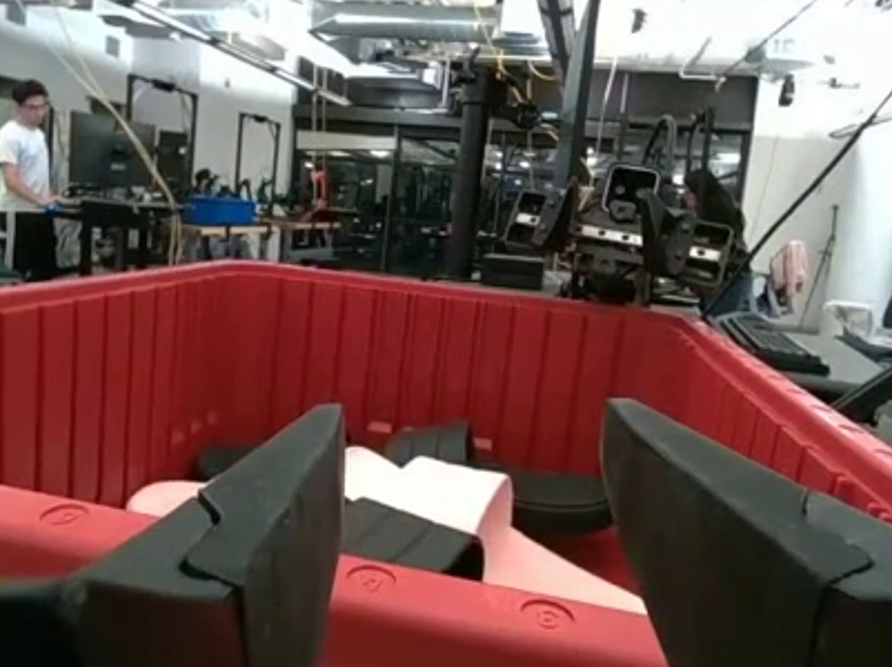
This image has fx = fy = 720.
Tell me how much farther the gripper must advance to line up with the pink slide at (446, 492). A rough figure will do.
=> about 31 centimetres
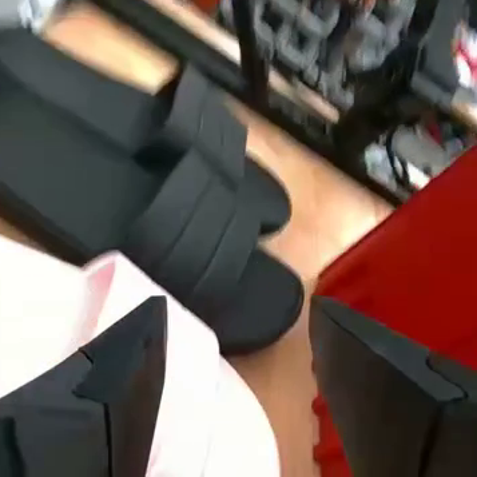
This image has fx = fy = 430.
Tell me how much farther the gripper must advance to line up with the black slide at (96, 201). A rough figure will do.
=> about 15 centimetres
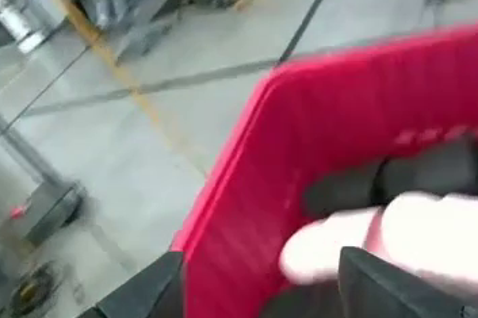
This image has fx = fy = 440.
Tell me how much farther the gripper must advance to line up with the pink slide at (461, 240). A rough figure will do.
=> about 29 centimetres
